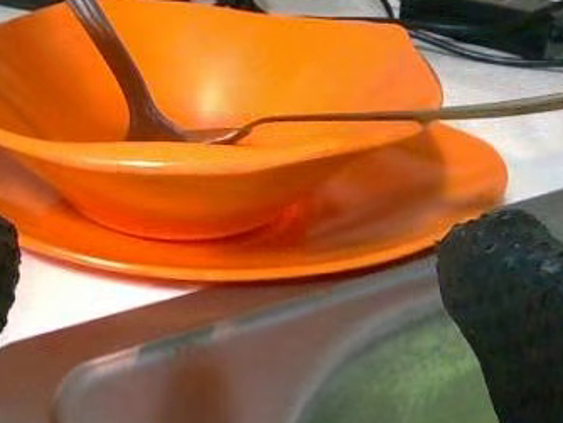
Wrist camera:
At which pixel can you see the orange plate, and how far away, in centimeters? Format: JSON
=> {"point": [400, 209], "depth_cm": 27}
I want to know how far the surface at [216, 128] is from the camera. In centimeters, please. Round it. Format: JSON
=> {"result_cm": 31}
